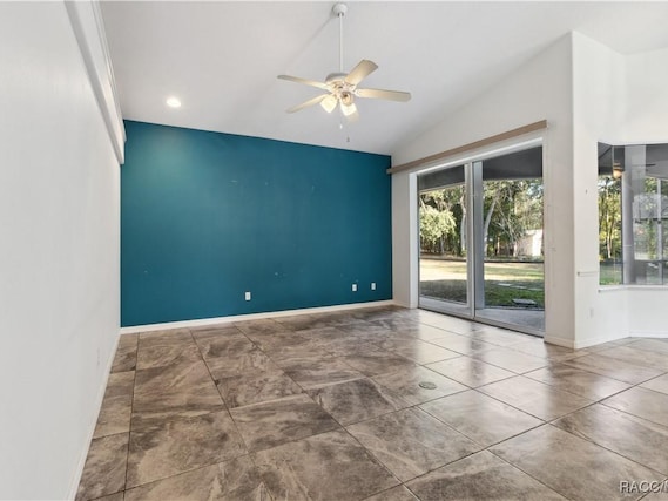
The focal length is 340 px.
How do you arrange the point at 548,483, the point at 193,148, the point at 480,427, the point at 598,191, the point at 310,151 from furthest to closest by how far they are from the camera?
the point at 310,151 > the point at 193,148 > the point at 598,191 > the point at 480,427 > the point at 548,483

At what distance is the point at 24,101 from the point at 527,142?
16.5 feet

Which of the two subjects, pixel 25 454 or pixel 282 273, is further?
pixel 282 273

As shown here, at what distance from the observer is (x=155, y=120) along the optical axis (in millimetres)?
4966

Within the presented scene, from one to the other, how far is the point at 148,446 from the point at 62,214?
151cm

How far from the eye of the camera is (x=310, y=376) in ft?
10.9

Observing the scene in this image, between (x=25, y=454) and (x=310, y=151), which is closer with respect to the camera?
(x=25, y=454)

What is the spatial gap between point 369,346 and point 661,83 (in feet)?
16.5

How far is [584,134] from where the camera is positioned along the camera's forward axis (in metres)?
4.14

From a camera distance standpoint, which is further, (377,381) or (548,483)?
(377,381)

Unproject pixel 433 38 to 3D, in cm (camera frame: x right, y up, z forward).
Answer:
(114, 243, 396)

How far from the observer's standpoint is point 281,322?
5.54 metres

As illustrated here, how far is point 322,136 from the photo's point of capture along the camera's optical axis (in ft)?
19.7

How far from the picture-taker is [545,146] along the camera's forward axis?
14.2ft

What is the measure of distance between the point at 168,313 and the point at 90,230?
2.91 m

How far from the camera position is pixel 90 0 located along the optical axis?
231 centimetres

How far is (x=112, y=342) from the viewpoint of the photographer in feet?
12.3

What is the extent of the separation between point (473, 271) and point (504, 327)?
0.98 m

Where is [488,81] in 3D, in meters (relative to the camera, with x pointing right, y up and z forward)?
(2.15, 2.35, 4.81)

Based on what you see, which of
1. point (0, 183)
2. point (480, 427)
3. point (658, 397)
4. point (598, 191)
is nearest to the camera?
point (0, 183)

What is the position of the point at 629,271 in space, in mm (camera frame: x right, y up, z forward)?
(4012, -288, 4711)

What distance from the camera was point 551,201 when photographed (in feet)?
14.1

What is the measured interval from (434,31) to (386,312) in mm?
4291
